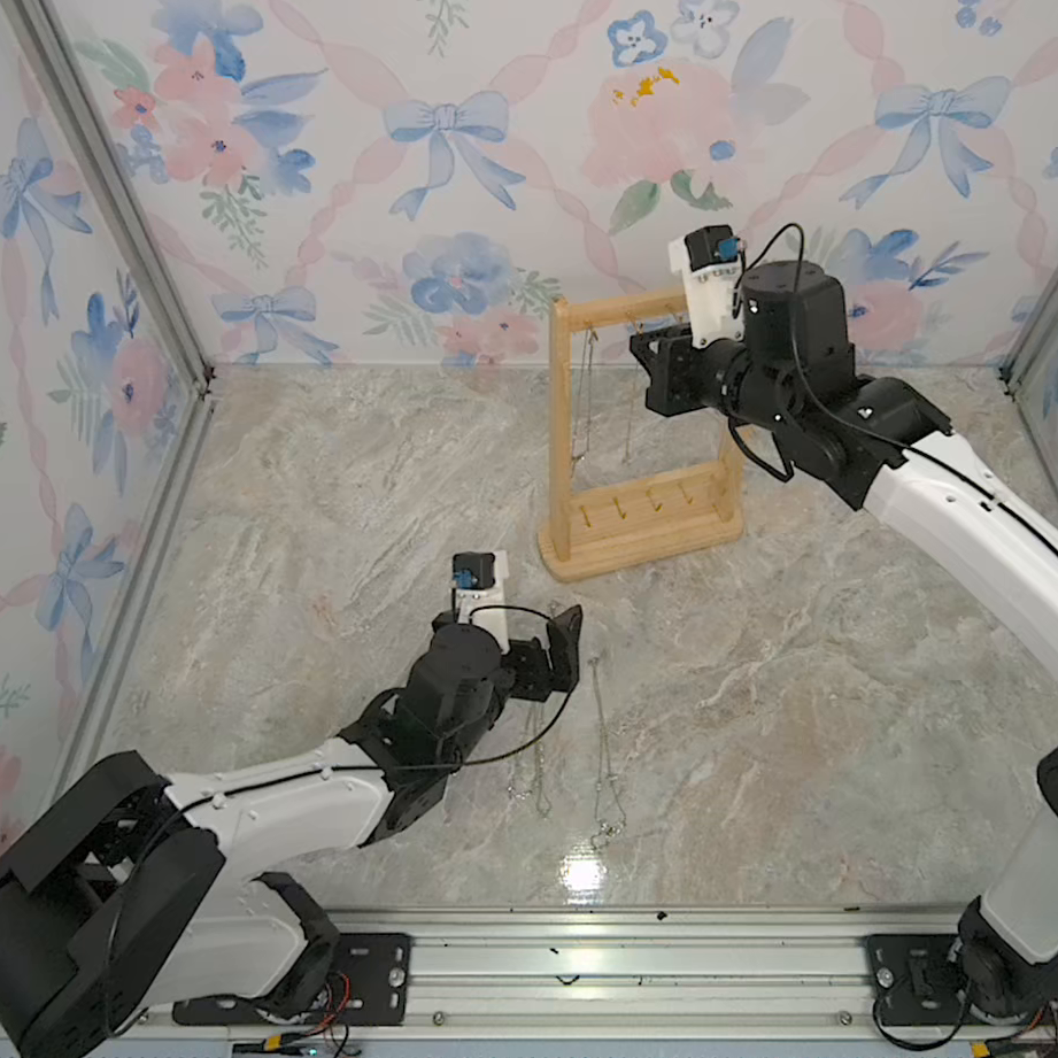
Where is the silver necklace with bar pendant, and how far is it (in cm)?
(591, 476), 111.4 cm
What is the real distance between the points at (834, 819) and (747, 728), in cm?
11.8
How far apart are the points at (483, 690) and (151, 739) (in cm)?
45.2
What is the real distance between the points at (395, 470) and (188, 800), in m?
0.671
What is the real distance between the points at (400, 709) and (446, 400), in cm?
59.8
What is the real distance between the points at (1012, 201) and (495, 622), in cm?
82.7
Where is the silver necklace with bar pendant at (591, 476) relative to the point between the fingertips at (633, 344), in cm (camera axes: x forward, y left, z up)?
33.2, 2.6, -12.7
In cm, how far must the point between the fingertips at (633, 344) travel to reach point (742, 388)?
16.0
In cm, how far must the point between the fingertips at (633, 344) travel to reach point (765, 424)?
18.3
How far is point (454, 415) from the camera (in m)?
1.183
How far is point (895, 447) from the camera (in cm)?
54.6
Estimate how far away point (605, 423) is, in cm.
117.5
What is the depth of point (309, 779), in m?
0.573
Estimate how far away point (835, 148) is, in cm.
100.8
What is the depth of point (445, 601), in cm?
99.6
